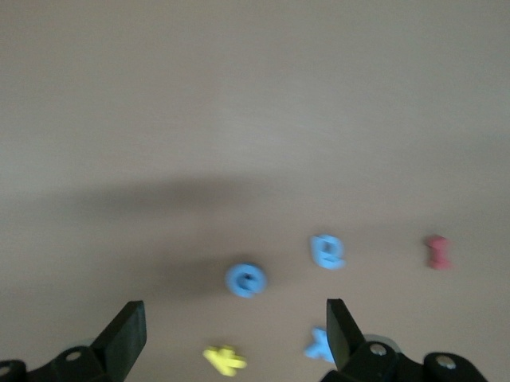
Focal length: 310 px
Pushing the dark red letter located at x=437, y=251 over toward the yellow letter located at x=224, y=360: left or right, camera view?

left

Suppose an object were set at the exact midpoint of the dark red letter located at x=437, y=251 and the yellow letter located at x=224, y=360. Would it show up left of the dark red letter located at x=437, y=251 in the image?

yes

